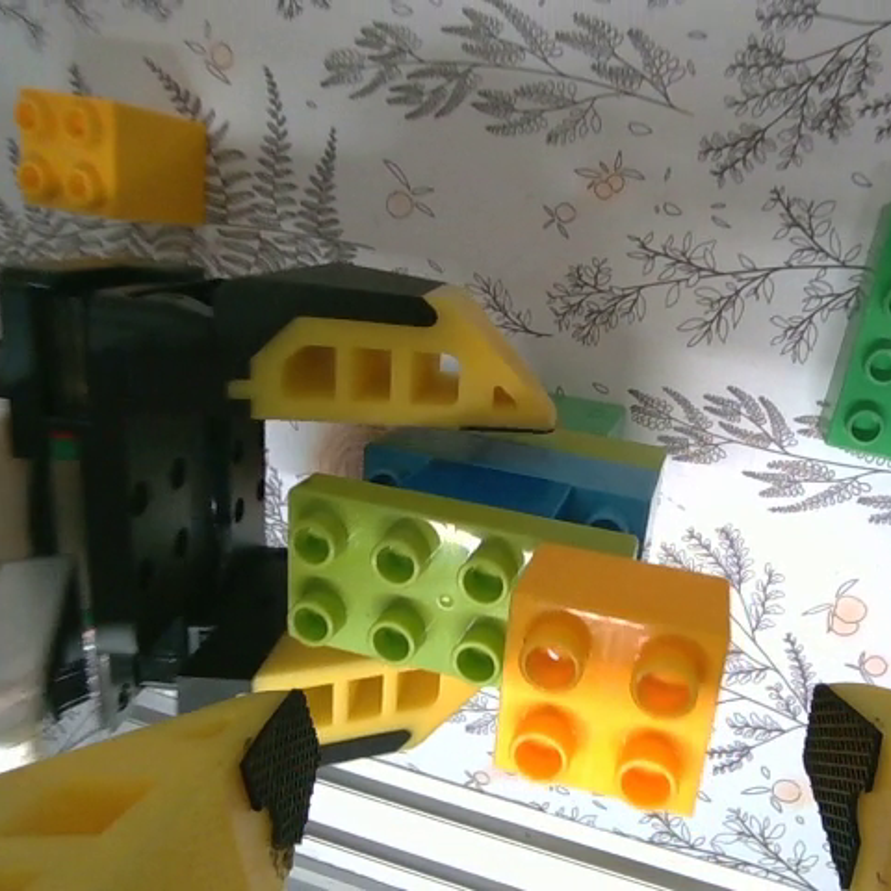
Side of the lime-green square brick at 401,576 the gripper is on (as seen in the image): right
In this photo, the way the lime-green square brick at 401,576 must go, left or right, to reach the orange-yellow brick at 615,639 is right.
